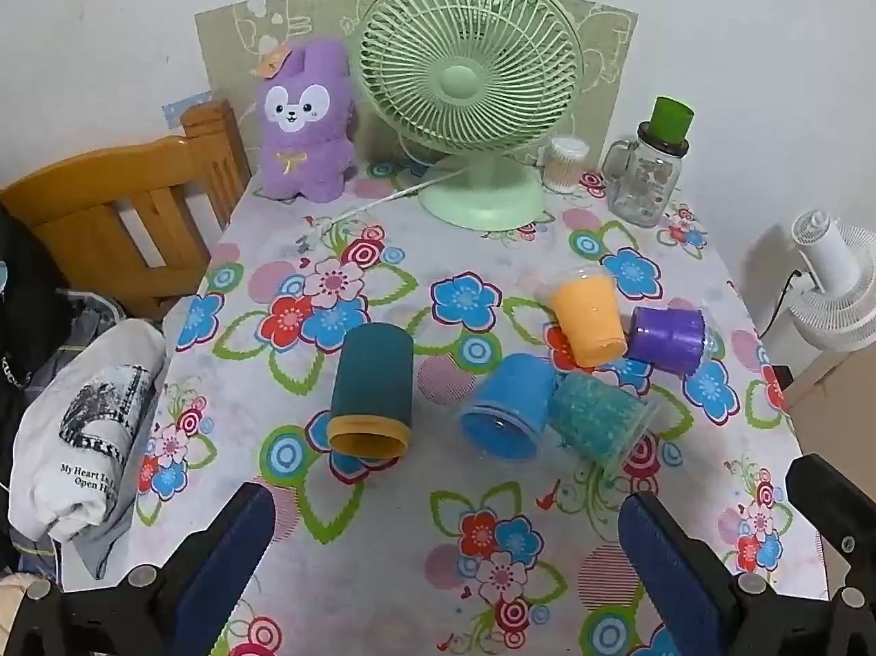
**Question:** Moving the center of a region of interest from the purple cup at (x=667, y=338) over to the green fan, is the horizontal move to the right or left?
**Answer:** left

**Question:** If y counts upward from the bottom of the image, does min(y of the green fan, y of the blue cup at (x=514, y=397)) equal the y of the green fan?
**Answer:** no

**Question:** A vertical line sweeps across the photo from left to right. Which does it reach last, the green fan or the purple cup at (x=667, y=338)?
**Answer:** the purple cup

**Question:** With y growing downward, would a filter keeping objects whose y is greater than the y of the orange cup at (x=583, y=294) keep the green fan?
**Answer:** no

